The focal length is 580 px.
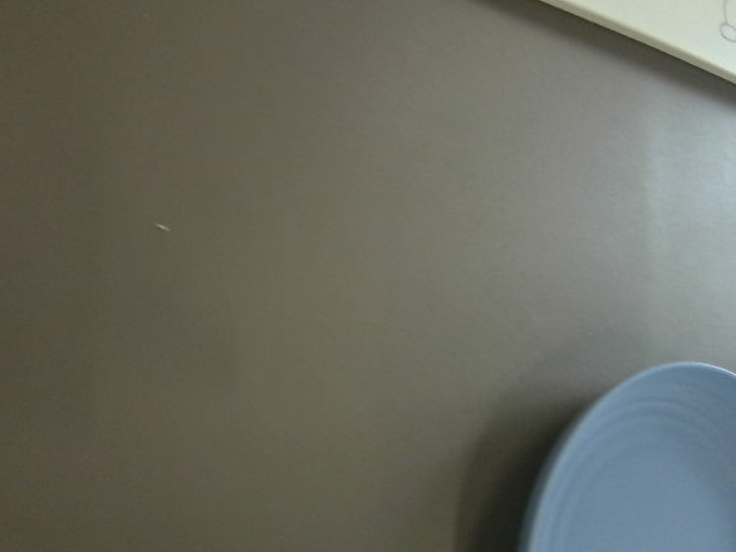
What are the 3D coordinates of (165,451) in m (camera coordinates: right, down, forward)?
(-0.077, 0.067, 0.223)

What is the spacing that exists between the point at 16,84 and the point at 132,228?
0.214 ft

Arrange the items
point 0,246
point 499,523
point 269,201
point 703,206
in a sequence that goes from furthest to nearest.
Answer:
point 703,206, point 499,523, point 269,201, point 0,246

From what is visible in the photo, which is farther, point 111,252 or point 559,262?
point 559,262

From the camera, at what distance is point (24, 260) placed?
21.0cm

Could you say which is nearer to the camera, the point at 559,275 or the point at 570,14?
the point at 559,275

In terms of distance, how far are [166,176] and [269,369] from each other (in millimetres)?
88

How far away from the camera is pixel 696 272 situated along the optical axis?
1.182 ft

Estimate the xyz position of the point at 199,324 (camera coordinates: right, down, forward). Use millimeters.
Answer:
(-67, 19, 233)

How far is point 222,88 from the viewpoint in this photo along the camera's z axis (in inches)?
9.75

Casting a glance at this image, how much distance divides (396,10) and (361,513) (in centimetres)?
23.6

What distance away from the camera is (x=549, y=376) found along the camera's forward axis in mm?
302

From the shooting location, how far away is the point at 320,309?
254 mm

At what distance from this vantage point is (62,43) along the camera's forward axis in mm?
223

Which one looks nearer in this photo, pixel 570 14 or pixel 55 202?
pixel 55 202

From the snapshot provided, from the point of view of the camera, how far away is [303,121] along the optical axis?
10.28 inches

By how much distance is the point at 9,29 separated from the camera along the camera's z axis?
0.216 m

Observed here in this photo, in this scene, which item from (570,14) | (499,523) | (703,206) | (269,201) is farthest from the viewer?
(703,206)

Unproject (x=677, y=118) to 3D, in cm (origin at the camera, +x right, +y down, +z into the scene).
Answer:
(19.7, -10.0, 36.9)

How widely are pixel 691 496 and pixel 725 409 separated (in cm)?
5.1

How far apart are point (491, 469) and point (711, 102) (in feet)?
0.944

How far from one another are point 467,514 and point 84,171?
0.726 ft

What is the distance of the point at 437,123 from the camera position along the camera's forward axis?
11.43 inches
